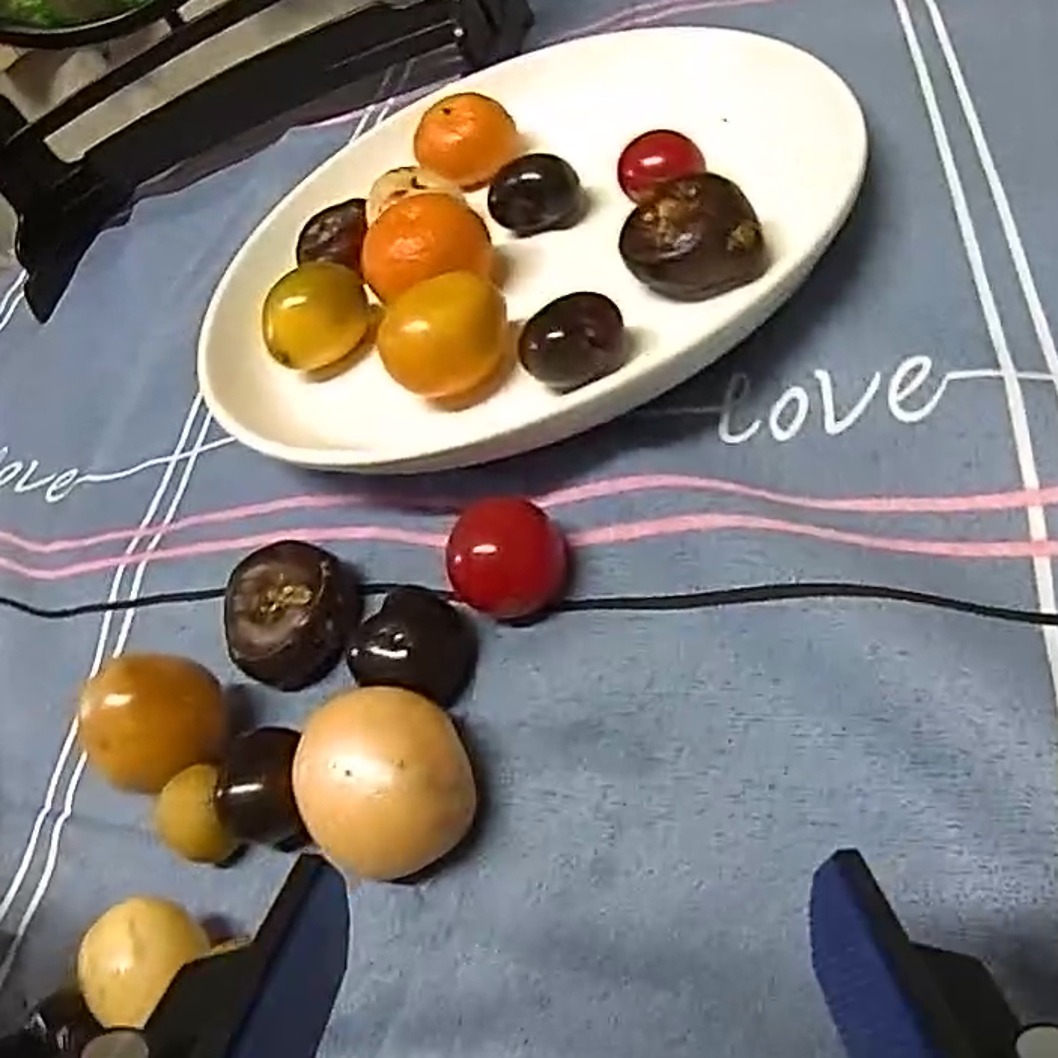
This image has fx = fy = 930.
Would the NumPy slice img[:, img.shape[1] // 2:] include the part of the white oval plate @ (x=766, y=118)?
yes
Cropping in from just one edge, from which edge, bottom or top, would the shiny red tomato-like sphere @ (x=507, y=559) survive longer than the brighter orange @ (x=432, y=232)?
top
